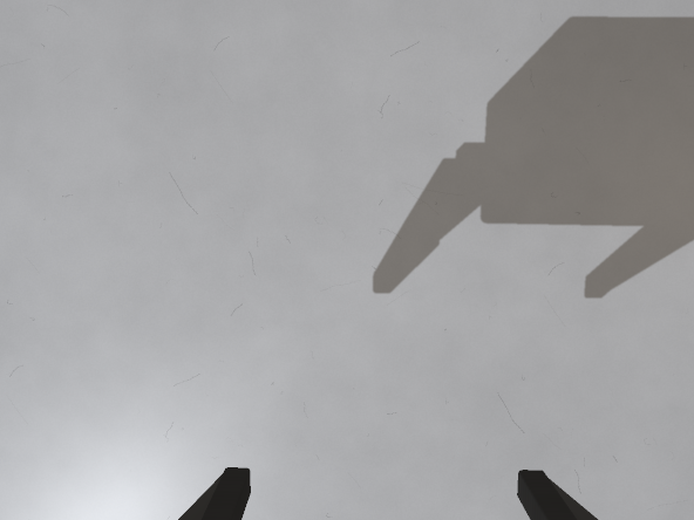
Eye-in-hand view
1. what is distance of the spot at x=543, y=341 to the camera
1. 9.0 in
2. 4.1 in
1
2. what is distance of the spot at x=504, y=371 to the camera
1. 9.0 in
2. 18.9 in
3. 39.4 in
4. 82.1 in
1
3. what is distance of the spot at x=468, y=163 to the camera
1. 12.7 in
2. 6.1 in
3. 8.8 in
3
